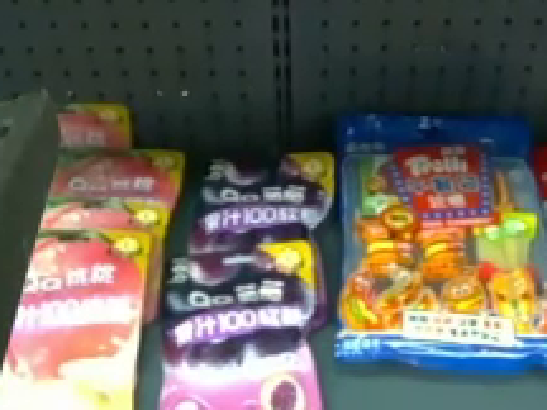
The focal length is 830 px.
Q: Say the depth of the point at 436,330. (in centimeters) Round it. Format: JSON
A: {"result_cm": 56}
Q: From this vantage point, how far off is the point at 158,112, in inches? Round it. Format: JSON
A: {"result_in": 28}
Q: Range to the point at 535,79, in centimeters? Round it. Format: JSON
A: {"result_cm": 68}
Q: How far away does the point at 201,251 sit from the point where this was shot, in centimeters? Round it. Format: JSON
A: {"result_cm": 64}
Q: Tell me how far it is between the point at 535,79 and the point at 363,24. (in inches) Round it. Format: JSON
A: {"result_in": 6}
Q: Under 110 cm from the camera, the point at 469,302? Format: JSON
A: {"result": true}
